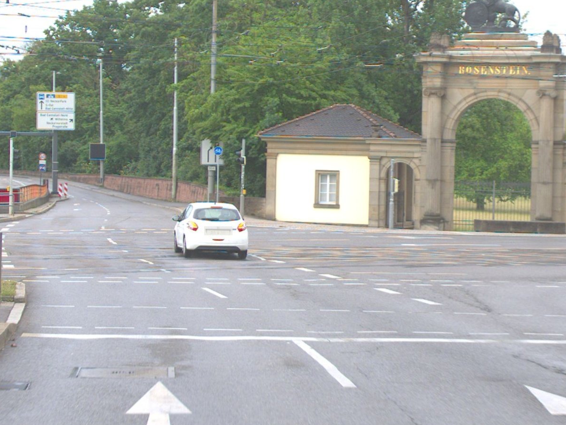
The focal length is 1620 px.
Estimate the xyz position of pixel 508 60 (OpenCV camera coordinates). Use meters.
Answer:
(10.02, -6.65, 71.94)

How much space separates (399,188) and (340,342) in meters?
55.0

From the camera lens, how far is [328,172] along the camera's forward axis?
77.2 meters

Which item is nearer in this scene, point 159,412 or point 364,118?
point 159,412

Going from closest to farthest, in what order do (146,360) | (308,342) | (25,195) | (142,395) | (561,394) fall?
(142,395) → (561,394) → (146,360) → (308,342) → (25,195)

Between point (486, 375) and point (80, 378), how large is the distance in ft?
13.1

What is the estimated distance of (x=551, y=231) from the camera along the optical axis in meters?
64.5

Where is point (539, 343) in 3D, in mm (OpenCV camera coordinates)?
(3222, 1635, 20373)

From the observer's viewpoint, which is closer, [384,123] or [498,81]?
[498,81]

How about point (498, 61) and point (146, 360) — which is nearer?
point (146, 360)

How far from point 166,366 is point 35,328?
15.5 feet

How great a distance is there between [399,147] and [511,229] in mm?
11648

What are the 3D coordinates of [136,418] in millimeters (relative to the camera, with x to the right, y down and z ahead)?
(-1130, 1572, 12493)

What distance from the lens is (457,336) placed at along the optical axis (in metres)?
21.0

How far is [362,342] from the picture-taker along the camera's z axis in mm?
19861

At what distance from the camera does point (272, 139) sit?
7736 centimetres

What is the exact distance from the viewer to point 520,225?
63882mm

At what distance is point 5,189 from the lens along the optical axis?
71940 mm

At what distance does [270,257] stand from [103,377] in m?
30.8

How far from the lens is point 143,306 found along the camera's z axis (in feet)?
84.6

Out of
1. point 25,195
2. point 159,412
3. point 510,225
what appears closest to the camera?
point 159,412

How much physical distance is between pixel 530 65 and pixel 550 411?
5975 cm

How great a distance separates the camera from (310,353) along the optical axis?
17895 millimetres
